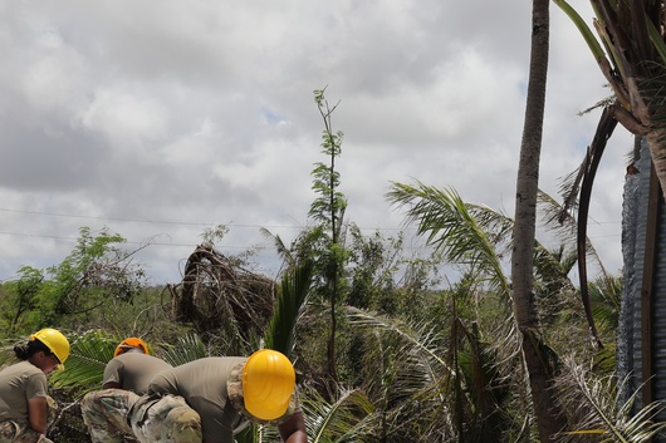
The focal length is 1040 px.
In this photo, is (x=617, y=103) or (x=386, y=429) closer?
(x=617, y=103)

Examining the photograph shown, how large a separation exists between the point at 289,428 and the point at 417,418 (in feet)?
24.9

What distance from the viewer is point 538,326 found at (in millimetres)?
13235

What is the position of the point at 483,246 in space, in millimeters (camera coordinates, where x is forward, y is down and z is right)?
(13164, 322, 1923)

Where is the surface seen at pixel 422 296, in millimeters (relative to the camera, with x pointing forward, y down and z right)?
(17438, 1279, 1523)

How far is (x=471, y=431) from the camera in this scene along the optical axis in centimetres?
1254

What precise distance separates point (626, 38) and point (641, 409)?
4.11 meters

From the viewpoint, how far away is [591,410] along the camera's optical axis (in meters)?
8.80

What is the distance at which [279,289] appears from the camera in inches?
532

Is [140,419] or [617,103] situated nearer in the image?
[140,419]

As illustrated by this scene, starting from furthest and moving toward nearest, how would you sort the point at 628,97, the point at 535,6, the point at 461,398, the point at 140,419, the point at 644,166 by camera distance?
the point at 535,6
the point at 461,398
the point at 644,166
the point at 628,97
the point at 140,419

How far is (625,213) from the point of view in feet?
34.6

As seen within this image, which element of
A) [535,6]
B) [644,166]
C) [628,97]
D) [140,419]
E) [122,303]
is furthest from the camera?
[122,303]

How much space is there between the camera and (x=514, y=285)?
13553 mm

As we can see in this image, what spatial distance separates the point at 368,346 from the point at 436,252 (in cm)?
221

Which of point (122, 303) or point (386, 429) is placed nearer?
point (386, 429)

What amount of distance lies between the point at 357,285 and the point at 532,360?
6.48 meters

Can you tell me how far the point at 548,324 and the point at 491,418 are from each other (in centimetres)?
376

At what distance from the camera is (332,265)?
620 inches

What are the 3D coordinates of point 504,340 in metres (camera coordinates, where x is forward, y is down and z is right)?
(12.61, 1.47, 2.12)

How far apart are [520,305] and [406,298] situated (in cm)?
469

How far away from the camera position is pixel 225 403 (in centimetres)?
545

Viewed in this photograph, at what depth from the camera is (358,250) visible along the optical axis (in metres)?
18.7
